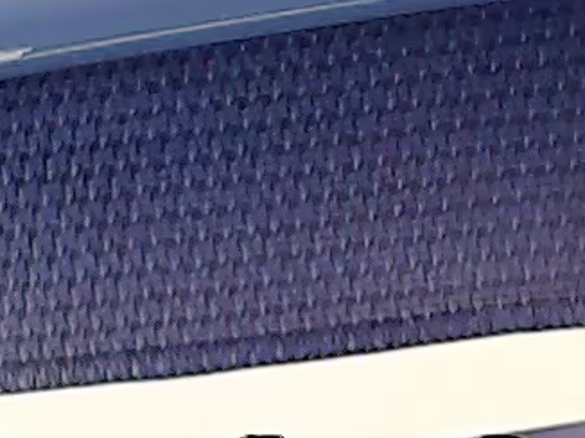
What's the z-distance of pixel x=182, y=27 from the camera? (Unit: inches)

about 10.7 inches

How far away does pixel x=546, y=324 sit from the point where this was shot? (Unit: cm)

about 27.2 centimetres

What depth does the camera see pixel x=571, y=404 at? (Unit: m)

about 0.281 metres

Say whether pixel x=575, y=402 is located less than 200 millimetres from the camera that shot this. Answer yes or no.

no

